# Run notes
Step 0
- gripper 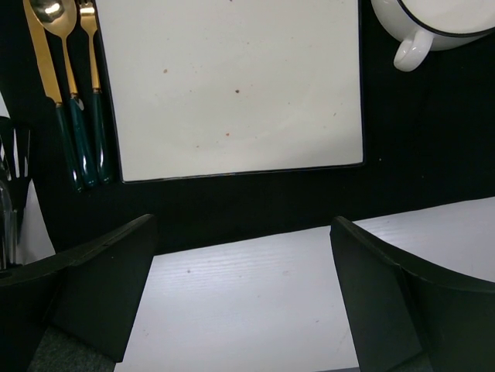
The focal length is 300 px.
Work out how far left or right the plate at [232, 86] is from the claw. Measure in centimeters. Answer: 1.4 cm left.
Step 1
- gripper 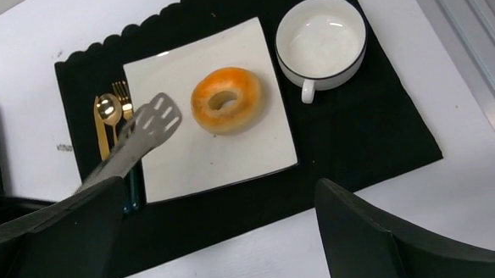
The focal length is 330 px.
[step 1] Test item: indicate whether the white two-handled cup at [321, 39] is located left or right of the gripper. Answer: Looks like right.
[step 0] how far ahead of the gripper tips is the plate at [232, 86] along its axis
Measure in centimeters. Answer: About 14.8 cm.
